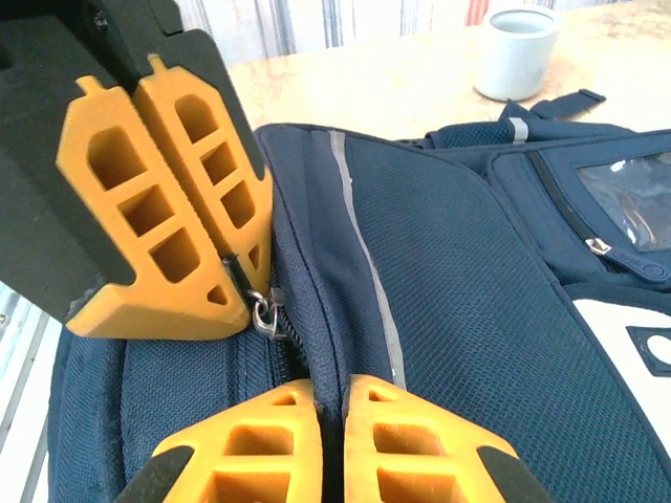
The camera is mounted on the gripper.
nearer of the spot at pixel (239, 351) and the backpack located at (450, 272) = the spot at pixel (239, 351)
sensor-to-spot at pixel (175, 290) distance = 8.8 centimetres
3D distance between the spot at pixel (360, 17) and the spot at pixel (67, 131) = 63.8 centimetres
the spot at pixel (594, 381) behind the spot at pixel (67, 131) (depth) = 8.1 centimetres
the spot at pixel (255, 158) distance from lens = 11.6 centimetres
